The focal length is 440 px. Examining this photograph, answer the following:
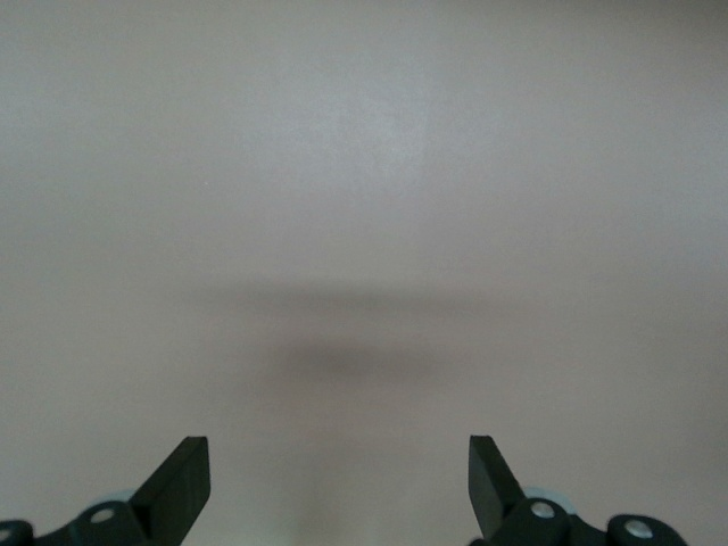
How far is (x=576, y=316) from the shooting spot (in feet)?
1.916

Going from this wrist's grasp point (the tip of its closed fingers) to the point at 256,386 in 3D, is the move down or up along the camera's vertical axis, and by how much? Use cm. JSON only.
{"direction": "down", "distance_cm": 8.6}

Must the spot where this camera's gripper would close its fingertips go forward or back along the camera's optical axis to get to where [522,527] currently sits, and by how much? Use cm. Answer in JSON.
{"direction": "back", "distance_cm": 6.5}

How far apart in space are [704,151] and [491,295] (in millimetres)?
312

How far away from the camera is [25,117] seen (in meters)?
0.535

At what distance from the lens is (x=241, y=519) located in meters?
0.638

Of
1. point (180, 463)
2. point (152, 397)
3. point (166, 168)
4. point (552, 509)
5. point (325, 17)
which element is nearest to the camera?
point (552, 509)

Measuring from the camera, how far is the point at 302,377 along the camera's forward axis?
600 millimetres

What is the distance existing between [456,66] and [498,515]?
20.34 inches

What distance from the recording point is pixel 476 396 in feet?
1.986

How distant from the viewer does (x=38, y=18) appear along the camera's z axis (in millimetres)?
513

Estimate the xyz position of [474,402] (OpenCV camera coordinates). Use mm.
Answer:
(148, 171, 607)

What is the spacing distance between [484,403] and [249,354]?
32.8 cm

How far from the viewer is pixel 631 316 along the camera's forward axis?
58.4 centimetres

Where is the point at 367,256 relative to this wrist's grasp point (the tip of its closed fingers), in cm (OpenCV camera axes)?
(1.1, -9.0, 40.8)

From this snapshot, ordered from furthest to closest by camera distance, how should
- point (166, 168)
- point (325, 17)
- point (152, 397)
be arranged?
1. point (152, 397)
2. point (166, 168)
3. point (325, 17)

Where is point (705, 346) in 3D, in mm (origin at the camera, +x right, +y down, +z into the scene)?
(459, 93, 592)

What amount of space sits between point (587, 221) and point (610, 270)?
0.240 feet

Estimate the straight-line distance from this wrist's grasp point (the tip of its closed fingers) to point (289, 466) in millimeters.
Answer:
510

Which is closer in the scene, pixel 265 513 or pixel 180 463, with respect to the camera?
pixel 180 463

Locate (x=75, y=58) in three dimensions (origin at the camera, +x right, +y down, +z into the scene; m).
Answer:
(-0.348, -0.262, 0.521)

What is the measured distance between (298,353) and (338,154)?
10.47 inches

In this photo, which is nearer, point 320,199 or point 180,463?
point 180,463

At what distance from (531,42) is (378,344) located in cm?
41.6

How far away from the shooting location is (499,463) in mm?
129

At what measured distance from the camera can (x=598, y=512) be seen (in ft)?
2.093
